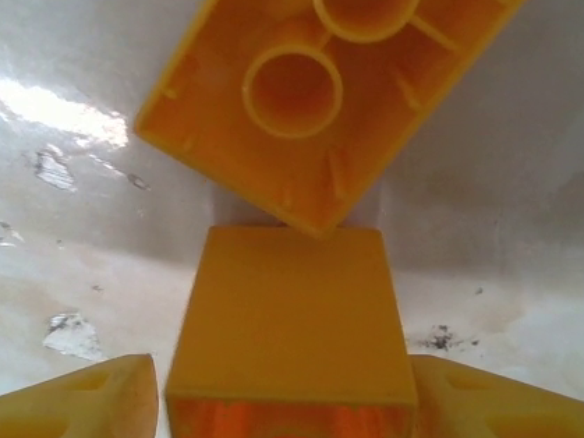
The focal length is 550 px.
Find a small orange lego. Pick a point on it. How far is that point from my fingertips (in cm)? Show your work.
Where the fingertips would meet: pixel (277, 382), depth ≈ 9.3 cm
Small orange lego: pixel (287, 322), depth ≈ 7.8 cm
Forward = object depth - fingertip depth = 7.8 - 9.3 = -1.5 cm
Right of the fingertips ≈ 0.1 cm
Down from the fingertips ≈ -1.4 cm
Straight-line distance = √(forward² + right² + down²) = √((-1.5)² + 0.1² + (-1.4)²) = 2.1 cm
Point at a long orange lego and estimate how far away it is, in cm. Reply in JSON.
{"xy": [385, 2], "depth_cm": 7.2}
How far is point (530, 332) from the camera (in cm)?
11.6
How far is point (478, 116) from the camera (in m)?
0.094
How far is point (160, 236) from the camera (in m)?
0.109
